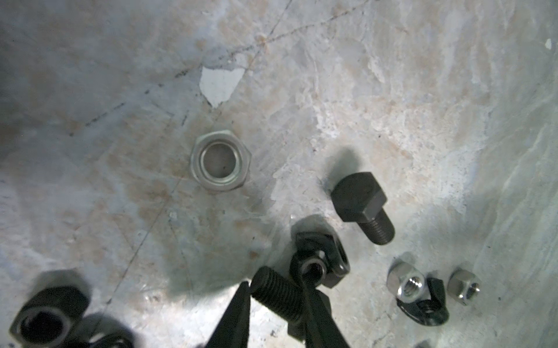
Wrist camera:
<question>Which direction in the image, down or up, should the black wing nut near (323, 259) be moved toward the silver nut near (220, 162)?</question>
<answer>up</answer>
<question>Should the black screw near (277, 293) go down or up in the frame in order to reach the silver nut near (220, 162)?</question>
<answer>up</answer>
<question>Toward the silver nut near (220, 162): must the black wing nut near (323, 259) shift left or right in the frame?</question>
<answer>left</answer>
